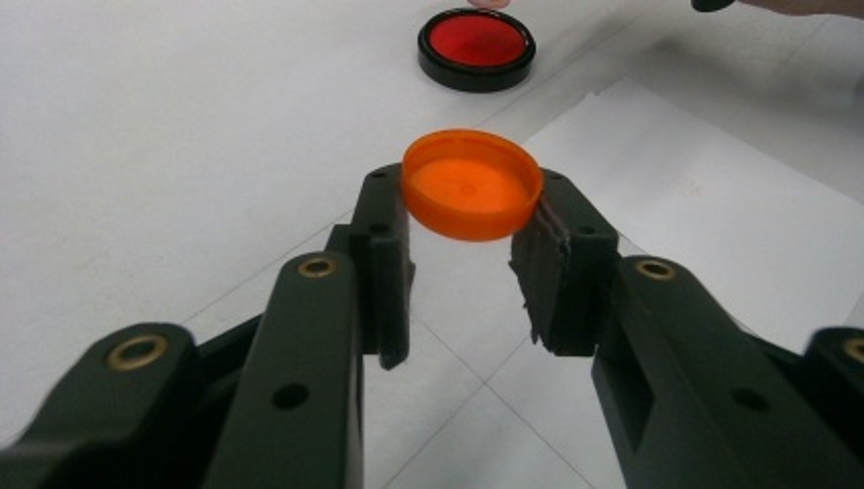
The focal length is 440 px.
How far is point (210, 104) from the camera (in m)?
0.23
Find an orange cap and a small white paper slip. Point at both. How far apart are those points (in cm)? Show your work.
Orange cap: pixel (471, 178), depth ~ 11.1 cm
Small white paper slip: pixel (712, 206), depth ~ 20.8 cm
Gap in the image plane ~ 12.3 cm
Depth gap = 20.8 - 11.1 = 9.7 cm
Distance = sqrt(gap in the image plane**2 + depth gap**2) = sqrt(12.3**2 + 9.7**2) = 15.7 cm
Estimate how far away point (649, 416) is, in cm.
7.0
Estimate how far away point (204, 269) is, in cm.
17.7
